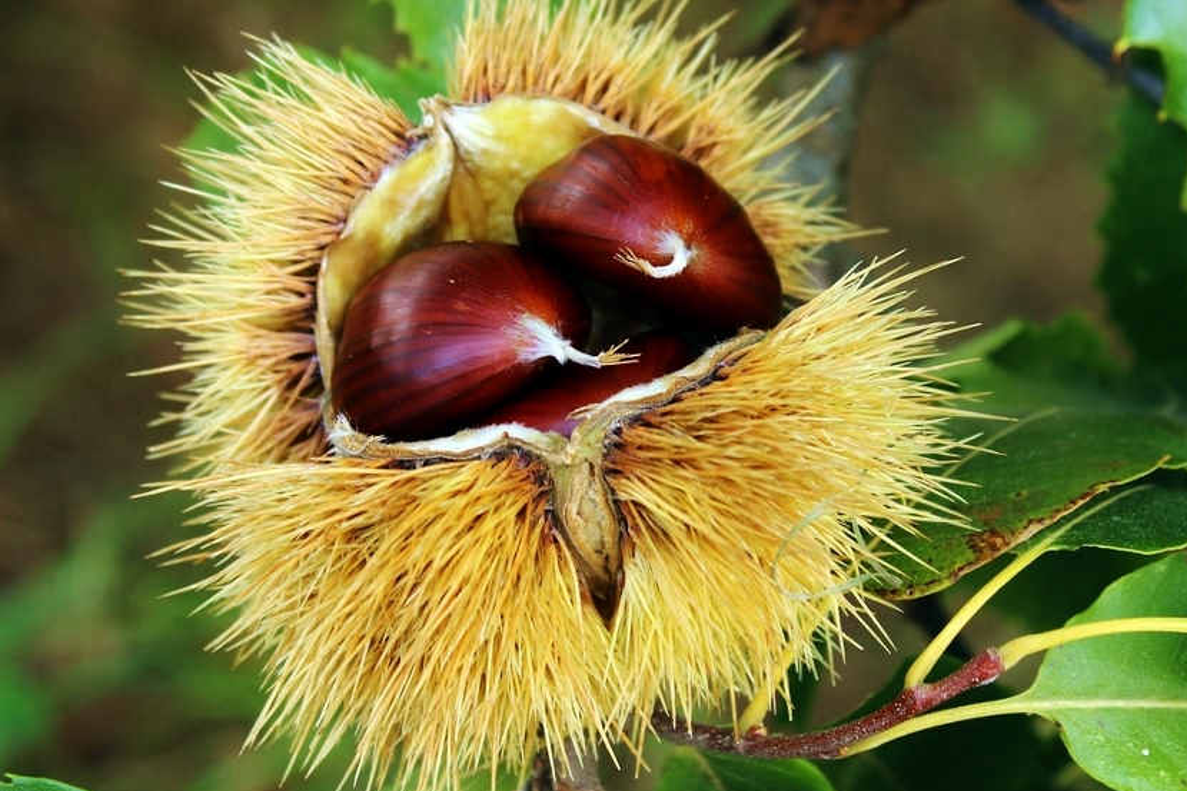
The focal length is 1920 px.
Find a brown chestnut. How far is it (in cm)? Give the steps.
Pixel: (451, 339)
Opposite edges: (331, 388), (574, 289)
Size in the image = √((574 - 331)² + (388 - 289)²) = 262 px
Actual size ≈ 2.8 cm
Distance from the camera = focal length × actual size / size in the image = 1920 × 2.8 / 262 = 20.5 cm
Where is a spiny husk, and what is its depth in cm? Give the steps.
Pixel: (501, 594)
Opposite edges: (220, 647), (940, 435)
Size in the image = √((940 - 220)² + (647 - 435)²) = 751 px
Actual size ≈ 7.9 cm
Distance from the camera = focal length × actual size / size in the image = 1920 × 7.9 / 751 = 20.2 cm
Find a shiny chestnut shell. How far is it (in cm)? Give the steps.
Pixel: (652, 235)
Opposite edges: (538, 176), (781, 299)
Size in the image = √((781 - 538)² + (299 - 176)²) = 272 px
Actual size ≈ 3.0 cm
Distance from the camera = focal length × actual size / size in the image = 1920 × 3.0 / 272 = 21.2 cm
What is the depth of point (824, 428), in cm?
20.0
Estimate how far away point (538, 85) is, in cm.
23.1
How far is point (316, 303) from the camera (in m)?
0.223
